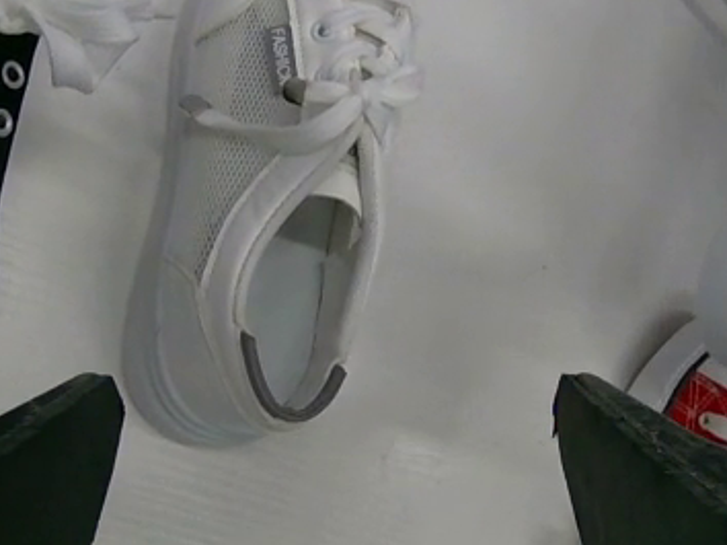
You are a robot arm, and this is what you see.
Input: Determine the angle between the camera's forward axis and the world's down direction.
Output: 30°
